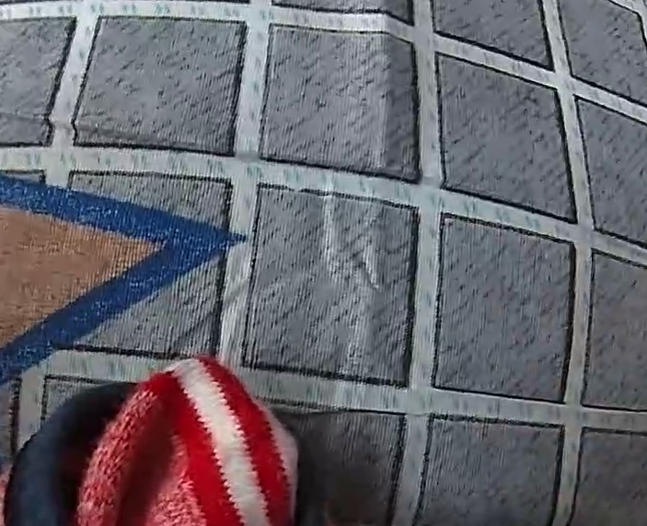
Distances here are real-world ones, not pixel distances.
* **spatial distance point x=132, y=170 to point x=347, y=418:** 7 centimetres
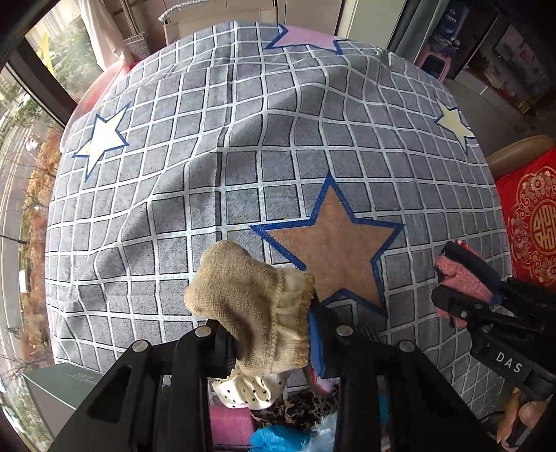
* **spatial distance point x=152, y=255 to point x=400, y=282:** 27 centimetres
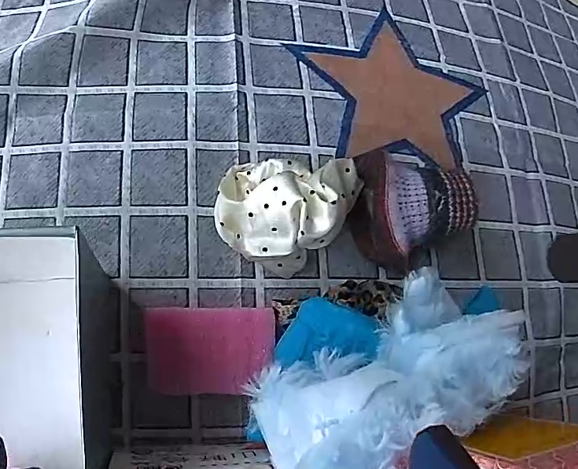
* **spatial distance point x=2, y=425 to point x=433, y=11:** 44 centimetres
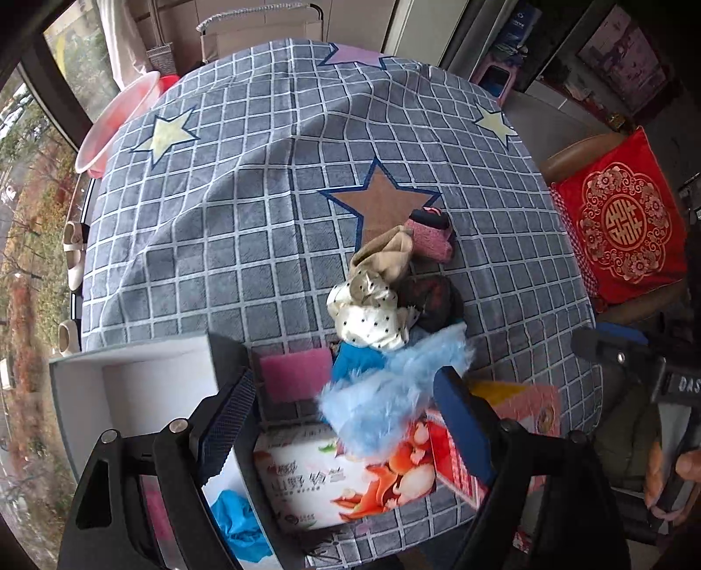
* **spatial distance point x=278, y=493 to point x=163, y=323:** 22 centimetres
